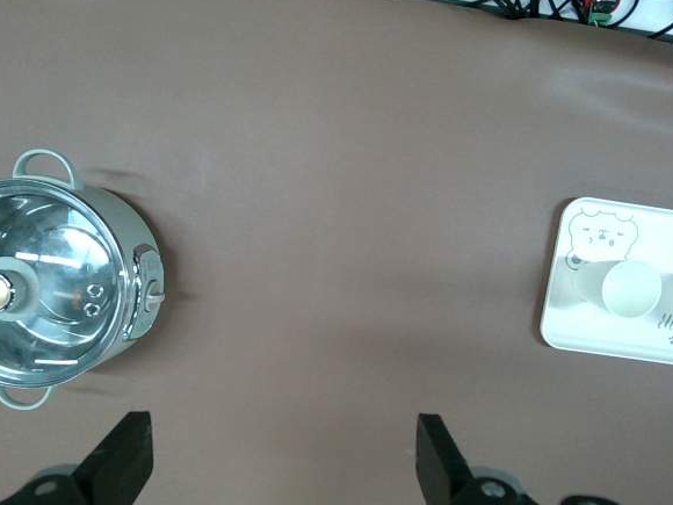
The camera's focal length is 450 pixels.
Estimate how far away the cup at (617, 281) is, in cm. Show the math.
True size ≈ 6.8 cm
Edges: (617, 261), (617, 315)
Size in the image = 315 − 261 = 54 px
Depth = focal length × true size / size in the image = 450 × 6.8 / 54 = 56.7 cm
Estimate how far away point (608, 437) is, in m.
0.67
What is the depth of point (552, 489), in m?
0.68
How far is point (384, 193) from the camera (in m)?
0.64
